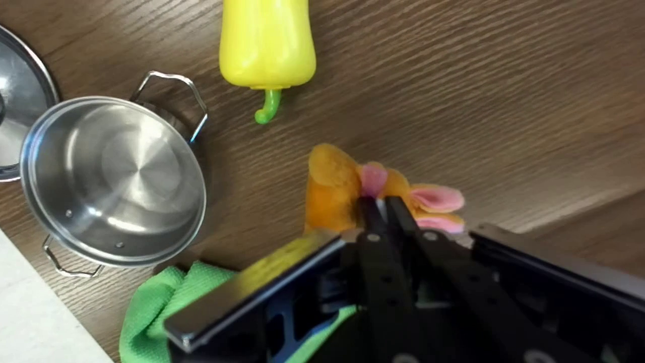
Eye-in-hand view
Looking at this photo, what's the depth of the plush toy seen at (329, 194)? [centimeters] 16.6
In terms of distance to the camera, which is greater: the pot seen at (113, 177) or point (237, 325)? pot seen at (113, 177)
How much distance separates the camera from the whole lid seen at (25, 95)? [centimeters] 21.4
What's the 3D distance the pot seen at (113, 177) to the plush toy seen at (329, 194)? [centimeters] 15.0
what is distance of point (90, 74) to the camera
[centimeters] 21.2
Find the real distance, not the image one, between point (237, 325) and the whole lid seen at (25, 95). [centimeters] 21.5
